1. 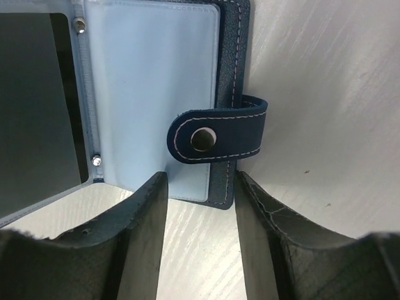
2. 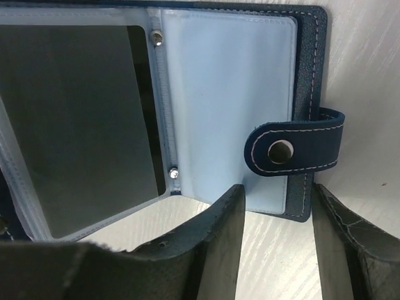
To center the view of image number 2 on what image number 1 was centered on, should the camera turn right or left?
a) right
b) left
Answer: a)
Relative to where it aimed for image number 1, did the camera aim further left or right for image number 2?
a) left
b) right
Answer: a)
